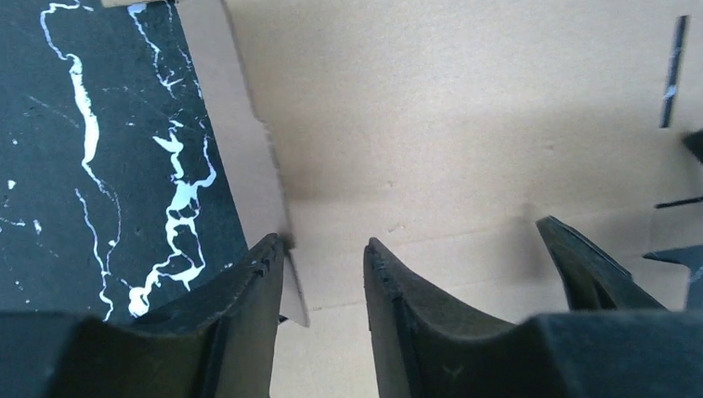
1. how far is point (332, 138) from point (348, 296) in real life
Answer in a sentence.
Point (348, 296) and point (332, 138) are 8.9 centimeters apart.
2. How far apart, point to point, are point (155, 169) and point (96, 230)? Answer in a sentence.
A straight line from point (155, 169) to point (96, 230) would be 4.8 centimeters long.
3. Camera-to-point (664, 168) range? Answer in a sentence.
The estimated depth of point (664, 168) from the camera is 20.5 centimeters.
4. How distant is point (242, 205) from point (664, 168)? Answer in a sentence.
Point (664, 168) and point (242, 205) sit about 20.9 centimeters from each other.
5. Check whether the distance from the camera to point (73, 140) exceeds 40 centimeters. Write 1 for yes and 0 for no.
0
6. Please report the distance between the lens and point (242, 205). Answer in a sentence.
The estimated depth of point (242, 205) from the camera is 19.6 centimeters.
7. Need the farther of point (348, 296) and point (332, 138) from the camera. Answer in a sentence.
When point (348, 296) and point (332, 138) are compared by camera distance, the farther is point (348, 296).
